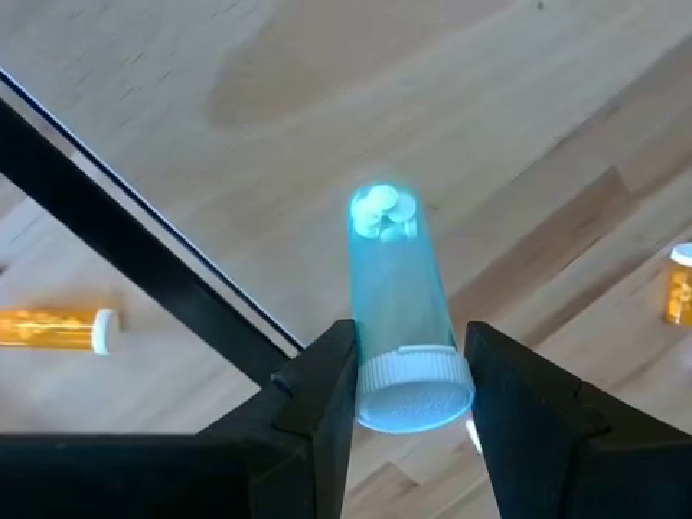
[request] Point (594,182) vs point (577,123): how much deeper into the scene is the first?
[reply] about 17.3 cm
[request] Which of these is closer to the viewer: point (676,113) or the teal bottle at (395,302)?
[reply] the teal bottle at (395,302)
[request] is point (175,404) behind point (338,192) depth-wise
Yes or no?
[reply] yes
